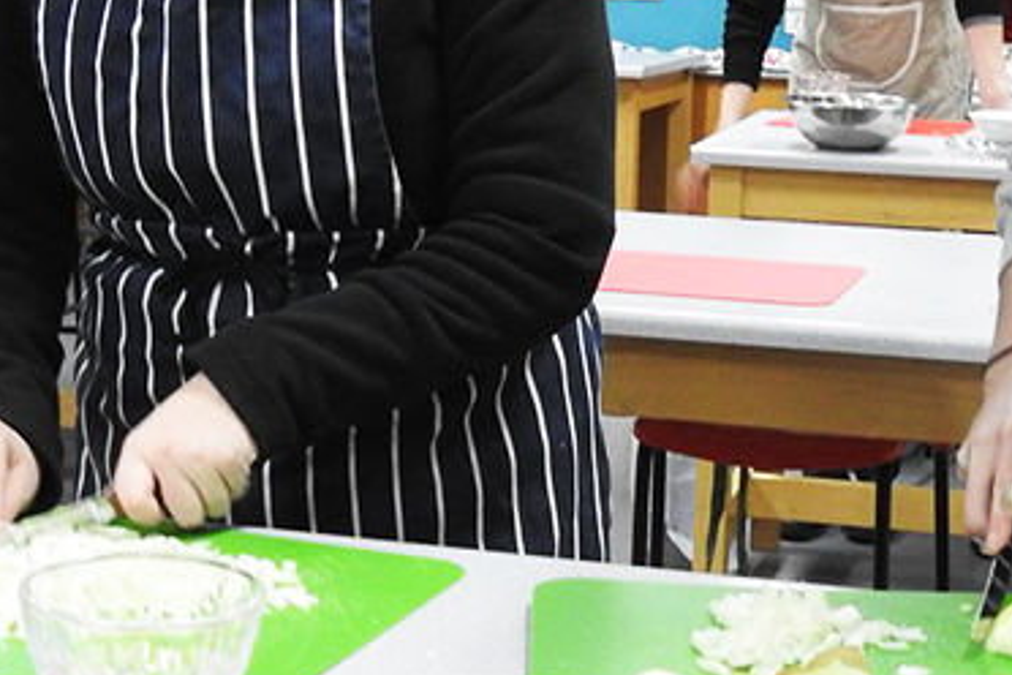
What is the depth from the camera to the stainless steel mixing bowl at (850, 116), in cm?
379.0
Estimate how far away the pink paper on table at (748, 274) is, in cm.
267.2
